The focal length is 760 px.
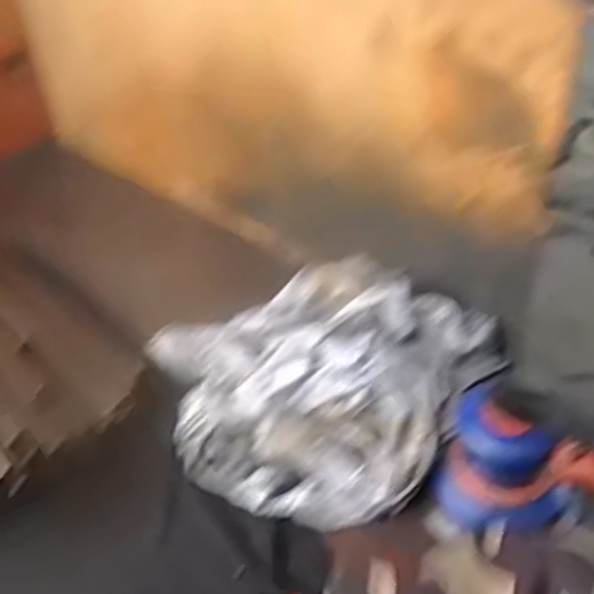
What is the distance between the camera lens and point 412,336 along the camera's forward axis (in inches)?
25.02

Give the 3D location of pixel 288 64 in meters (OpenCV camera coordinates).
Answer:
(-0.007, -0.202, 0.670)

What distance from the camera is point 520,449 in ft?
1.62

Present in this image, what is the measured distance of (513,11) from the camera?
1.599 feet

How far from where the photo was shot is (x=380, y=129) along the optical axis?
633 millimetres

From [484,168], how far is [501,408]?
186 millimetres

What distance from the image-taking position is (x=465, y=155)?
58.0 centimetres

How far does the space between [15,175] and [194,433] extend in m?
0.57

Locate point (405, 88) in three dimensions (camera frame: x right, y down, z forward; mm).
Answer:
(84, -160, 591)

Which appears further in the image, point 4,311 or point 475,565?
point 4,311

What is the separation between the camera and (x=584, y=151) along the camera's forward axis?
227.5 cm

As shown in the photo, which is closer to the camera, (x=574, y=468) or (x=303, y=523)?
(x=574, y=468)

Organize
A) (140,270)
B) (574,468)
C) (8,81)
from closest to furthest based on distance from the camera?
(574,468) → (140,270) → (8,81)

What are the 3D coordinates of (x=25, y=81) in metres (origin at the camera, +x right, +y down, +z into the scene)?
(-0.346, -0.275, 0.987)

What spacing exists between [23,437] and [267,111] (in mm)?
364

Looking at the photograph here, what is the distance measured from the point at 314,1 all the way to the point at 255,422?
334 millimetres

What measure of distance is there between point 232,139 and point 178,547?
414mm

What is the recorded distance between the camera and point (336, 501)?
0.54 meters

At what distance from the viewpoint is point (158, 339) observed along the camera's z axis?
67.1 centimetres

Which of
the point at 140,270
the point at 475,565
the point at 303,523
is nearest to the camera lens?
the point at 475,565

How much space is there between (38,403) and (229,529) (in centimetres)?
18.7

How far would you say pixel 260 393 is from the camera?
0.56m

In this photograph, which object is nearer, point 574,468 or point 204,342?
point 574,468
